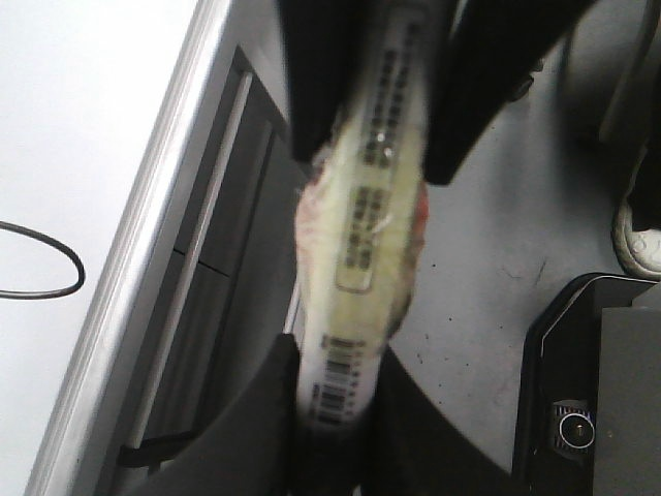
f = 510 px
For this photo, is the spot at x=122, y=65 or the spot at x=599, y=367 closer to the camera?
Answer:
The spot at x=122, y=65.
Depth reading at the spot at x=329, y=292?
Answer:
Around 0.079 m.
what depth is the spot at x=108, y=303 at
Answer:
Around 0.244 m.
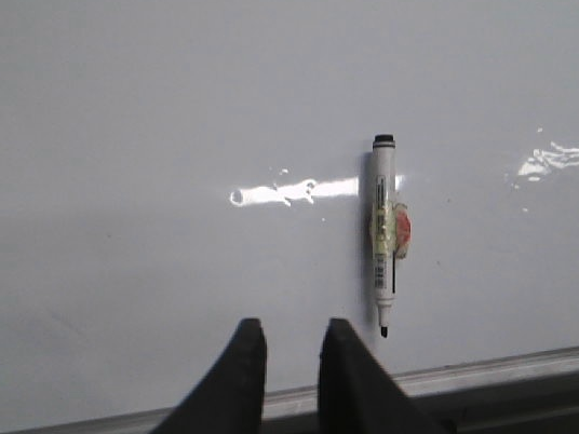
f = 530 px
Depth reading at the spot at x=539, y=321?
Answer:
Around 0.391 m.
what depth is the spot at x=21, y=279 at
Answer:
Around 0.344 m.
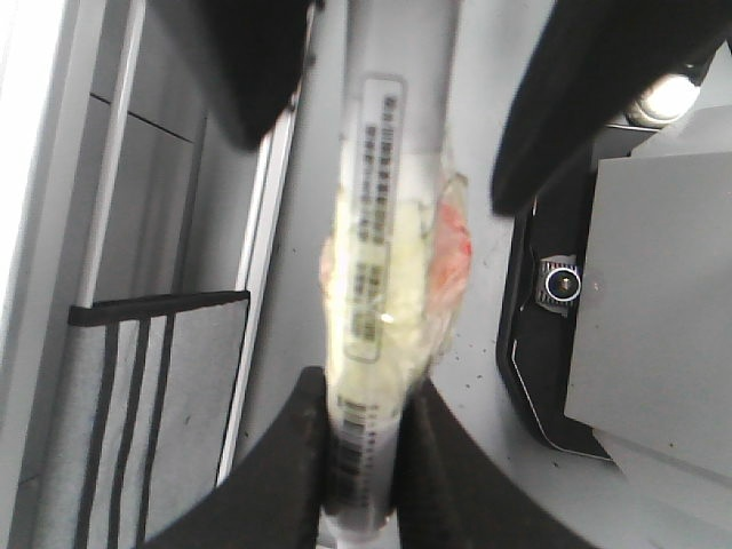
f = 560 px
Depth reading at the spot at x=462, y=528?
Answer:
Around 0.065 m.
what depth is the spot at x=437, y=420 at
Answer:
Around 0.092 m.
